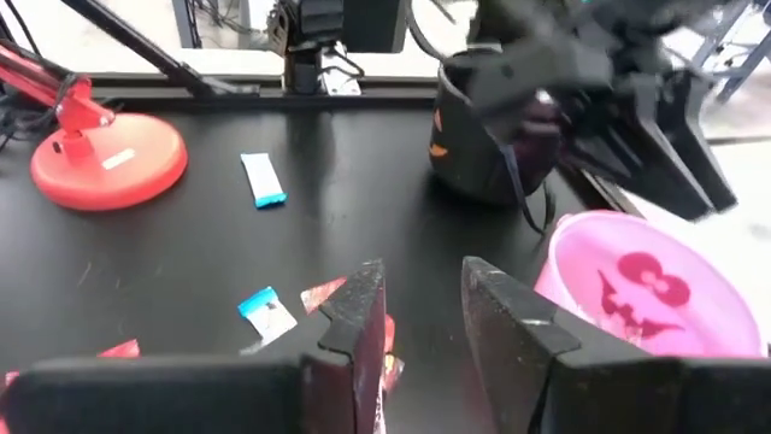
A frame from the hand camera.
Input: How deep is the pink bucket at x=637, y=289 relative to the fingertips, in the gripper's pointing direction? A rough figure will do.
Output: 21 cm
Input: Which direction and how far sideways to align the fingertips with the pink bucket at x=637, y=289? A rough figure will do.
Output: 22 cm to the right
Input: How far above or below the gripper's pointing line is the pink bucket at x=637, y=289 in the wrist camera image? A rough figure will do.
Output: 13 cm down
